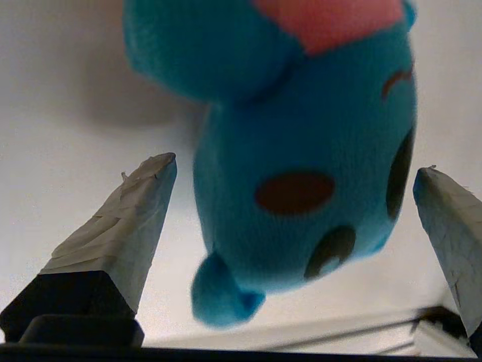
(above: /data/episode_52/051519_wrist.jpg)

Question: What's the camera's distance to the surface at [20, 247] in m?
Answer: roughly 0.151 m

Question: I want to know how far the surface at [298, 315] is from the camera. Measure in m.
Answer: roughly 0.298 m

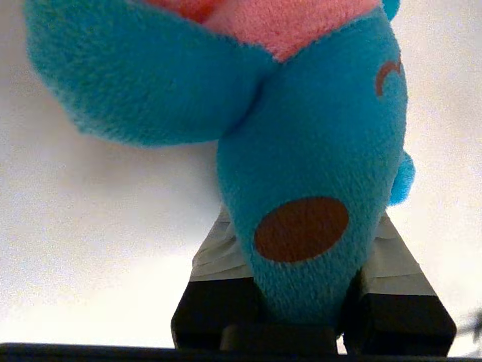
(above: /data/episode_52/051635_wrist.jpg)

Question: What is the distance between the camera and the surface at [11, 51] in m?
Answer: roughly 0.137 m

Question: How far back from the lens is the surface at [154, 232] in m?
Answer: roughly 0.177 m

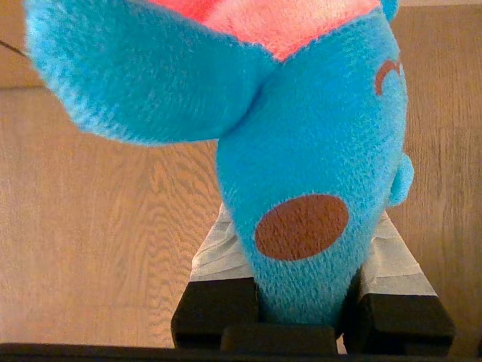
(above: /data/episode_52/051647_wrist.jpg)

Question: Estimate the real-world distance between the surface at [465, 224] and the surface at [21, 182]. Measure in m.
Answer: roughly 0.842 m

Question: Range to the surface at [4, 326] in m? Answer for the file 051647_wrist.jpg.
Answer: roughly 0.671 m

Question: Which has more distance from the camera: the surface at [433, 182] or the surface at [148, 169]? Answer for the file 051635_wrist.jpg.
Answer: the surface at [433, 182]

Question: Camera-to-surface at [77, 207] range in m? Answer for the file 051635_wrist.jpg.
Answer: roughly 0.157 m

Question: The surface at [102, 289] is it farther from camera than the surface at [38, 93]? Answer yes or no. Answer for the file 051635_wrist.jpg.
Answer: yes

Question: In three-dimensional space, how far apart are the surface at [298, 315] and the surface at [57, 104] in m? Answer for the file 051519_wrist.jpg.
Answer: roughly 0.255 m

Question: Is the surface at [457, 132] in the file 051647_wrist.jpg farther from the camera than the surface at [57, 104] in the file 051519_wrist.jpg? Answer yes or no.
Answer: yes

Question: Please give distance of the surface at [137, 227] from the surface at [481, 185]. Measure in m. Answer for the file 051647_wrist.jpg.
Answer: roughly 0.636 m

